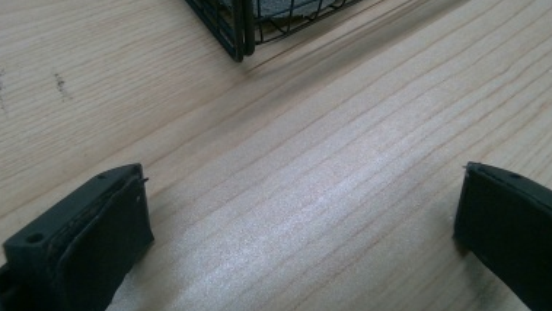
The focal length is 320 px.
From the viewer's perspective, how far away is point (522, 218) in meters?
0.068

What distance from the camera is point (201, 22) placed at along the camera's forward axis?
0.139 metres

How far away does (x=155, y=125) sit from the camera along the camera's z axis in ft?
0.376

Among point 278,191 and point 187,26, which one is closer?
point 278,191

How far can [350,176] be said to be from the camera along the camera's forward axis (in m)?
0.107

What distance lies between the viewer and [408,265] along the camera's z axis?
0.308 ft

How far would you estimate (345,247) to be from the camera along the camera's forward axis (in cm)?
9.6

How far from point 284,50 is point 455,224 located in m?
0.090

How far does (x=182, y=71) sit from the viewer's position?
0.414 ft

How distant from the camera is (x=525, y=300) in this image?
0.229 feet

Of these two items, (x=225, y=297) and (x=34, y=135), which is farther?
(x=34, y=135)

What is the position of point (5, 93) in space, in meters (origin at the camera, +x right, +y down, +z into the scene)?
(-0.106, -0.024, 0.120)

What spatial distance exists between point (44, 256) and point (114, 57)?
102 millimetres

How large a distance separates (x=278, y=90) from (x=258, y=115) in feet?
0.045

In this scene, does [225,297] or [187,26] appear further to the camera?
[187,26]

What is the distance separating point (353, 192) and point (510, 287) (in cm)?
4.6

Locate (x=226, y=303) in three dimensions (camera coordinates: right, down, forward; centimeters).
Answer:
(-1.4, 4.2, 8.8)
